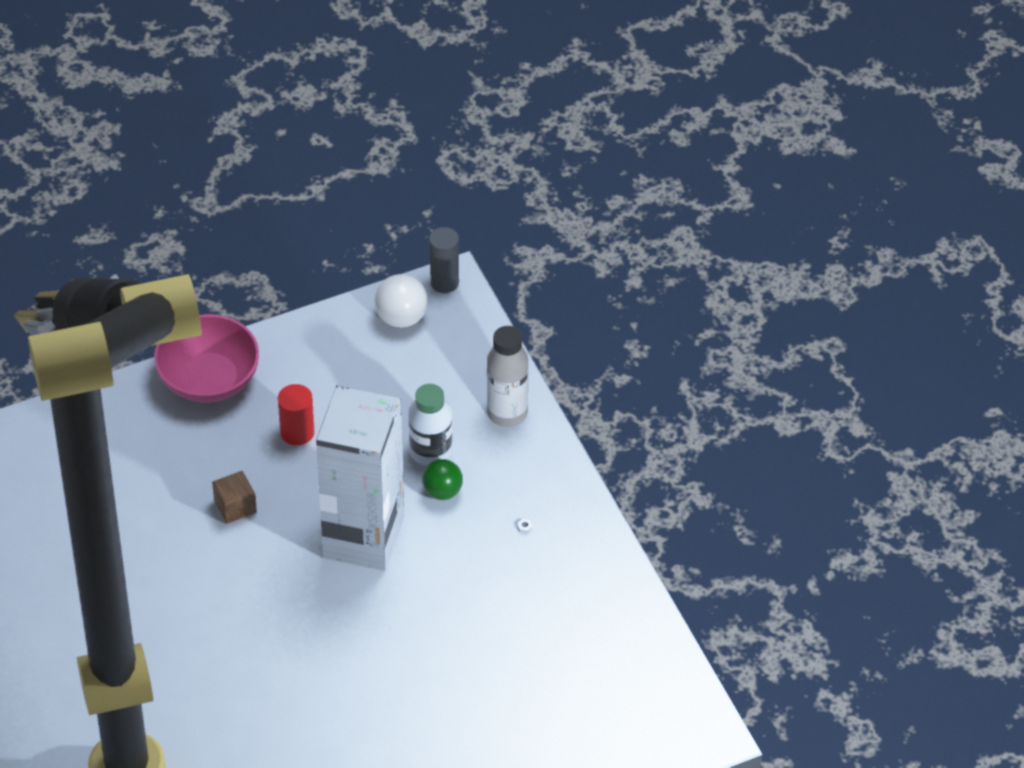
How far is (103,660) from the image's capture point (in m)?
3.54

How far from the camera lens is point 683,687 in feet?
12.48

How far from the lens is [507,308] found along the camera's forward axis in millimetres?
5207

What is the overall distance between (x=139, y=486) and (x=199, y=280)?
1301 millimetres

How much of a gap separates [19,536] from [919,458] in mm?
1538

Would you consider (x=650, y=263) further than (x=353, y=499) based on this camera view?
Yes

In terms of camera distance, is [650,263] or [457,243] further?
[650,263]

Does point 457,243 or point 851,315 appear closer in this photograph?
point 457,243

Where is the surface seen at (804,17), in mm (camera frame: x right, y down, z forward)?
(426, -534, 5555)

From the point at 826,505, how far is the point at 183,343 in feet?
4.01

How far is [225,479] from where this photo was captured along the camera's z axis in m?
3.92

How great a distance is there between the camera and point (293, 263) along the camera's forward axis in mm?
5257

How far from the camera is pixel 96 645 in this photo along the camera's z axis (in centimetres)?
352.3

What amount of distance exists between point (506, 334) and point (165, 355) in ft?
1.25

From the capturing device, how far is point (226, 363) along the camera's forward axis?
4.06 metres

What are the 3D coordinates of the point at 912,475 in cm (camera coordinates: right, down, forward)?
(52.8, 12.1, 502.9)

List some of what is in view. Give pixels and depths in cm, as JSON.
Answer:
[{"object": "cube", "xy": [234, 497], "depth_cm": 391.0}, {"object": "ball", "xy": [442, 479], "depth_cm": 391.9}]

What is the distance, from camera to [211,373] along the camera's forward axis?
4051 millimetres
